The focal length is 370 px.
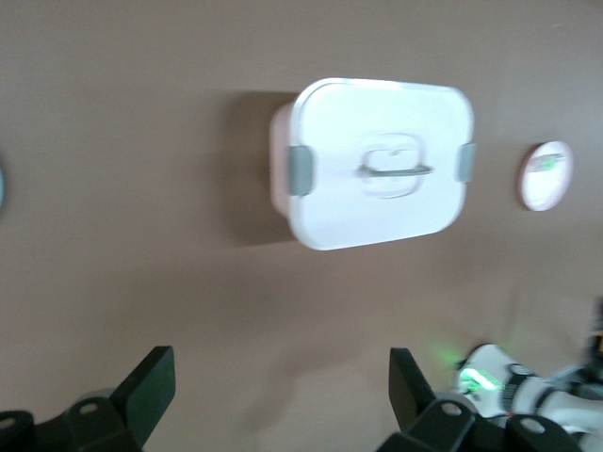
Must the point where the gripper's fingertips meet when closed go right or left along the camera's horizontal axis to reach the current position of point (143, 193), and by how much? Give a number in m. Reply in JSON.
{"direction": "left", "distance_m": 0.229}

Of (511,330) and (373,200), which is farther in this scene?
(511,330)

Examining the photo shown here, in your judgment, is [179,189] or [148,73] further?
[179,189]

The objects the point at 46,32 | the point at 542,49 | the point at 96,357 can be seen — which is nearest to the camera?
the point at 46,32

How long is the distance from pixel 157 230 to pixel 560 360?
1425 mm

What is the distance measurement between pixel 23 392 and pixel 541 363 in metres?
1.421

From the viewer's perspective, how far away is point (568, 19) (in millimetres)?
864

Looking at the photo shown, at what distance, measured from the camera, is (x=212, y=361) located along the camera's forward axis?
66.4 cm

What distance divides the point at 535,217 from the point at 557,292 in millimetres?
326

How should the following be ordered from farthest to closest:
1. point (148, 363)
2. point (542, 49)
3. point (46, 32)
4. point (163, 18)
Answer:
1. point (542, 49)
2. point (163, 18)
3. point (46, 32)
4. point (148, 363)

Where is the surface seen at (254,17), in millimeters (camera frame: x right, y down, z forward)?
(-75, -323, 551)

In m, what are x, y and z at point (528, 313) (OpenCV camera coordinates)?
(0.685, 0.255, 1.110)

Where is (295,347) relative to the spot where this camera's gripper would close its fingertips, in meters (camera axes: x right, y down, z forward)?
(-0.008, 0.177, 0.576)

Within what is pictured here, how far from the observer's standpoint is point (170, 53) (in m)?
0.513

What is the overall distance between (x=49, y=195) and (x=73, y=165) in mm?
52

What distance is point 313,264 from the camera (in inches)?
27.99

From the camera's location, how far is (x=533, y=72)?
0.858 m

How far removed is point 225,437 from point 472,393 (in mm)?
701

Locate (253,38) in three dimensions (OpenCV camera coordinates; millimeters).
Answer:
(-78, -295, 558)

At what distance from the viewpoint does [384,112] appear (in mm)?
518

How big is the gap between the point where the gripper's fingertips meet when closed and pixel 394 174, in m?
0.439

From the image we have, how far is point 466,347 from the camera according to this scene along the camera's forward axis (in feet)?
3.315

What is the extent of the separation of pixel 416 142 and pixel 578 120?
2.396 ft

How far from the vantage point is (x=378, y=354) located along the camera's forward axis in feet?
2.808

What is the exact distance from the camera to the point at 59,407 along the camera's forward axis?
0.563 metres

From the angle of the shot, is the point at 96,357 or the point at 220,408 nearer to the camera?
the point at 96,357

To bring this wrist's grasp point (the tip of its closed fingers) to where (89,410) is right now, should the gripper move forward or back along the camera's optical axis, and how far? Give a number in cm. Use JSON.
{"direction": "back", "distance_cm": 6.1}
